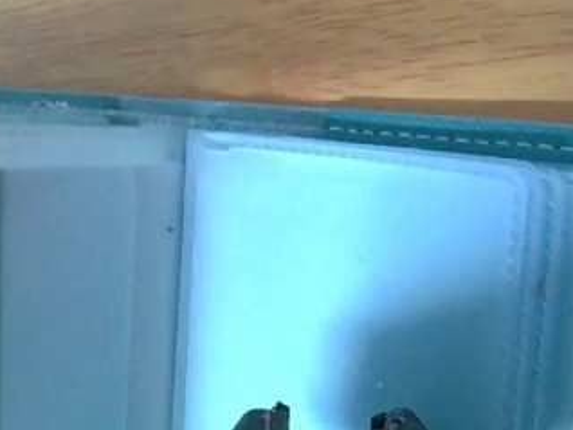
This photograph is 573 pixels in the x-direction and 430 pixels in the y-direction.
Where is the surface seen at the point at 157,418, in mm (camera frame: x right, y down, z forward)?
(-21, 34, 119)

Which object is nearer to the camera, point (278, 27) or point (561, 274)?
point (561, 274)

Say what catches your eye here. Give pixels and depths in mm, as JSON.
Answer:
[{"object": "card", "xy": [6, 310], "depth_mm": 94}]

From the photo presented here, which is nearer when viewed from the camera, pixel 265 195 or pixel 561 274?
pixel 561 274

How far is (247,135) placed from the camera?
11.0 cm

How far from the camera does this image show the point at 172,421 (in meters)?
0.121

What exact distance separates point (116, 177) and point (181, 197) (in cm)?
1.3

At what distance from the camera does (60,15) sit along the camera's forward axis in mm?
146

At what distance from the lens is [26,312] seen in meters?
0.097

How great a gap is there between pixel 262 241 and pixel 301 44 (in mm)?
34

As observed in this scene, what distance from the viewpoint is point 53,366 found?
102 mm

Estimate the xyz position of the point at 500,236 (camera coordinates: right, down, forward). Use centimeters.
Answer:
(2.6, 0.3, 8.6)

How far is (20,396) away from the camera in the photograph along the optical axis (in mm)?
98

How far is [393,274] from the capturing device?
0.095m

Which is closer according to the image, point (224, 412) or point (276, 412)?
point (276, 412)

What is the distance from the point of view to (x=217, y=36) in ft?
0.410

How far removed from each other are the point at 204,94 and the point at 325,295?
47 millimetres

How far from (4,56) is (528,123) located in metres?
0.116
